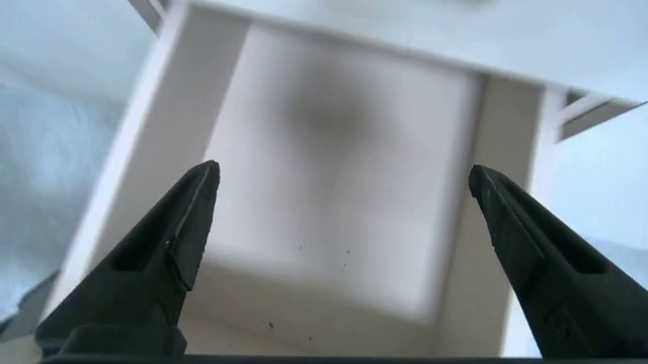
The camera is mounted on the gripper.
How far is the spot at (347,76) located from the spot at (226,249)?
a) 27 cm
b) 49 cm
a)
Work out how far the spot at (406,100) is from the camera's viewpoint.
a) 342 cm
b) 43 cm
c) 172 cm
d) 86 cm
b)
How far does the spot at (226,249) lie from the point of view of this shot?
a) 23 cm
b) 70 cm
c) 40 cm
c)
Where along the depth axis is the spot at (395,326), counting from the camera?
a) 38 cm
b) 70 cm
a)
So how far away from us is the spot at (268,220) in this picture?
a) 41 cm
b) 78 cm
a)
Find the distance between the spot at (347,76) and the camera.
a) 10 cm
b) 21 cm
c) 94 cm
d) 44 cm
d)
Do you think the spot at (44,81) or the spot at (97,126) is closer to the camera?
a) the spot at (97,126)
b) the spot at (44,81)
b)
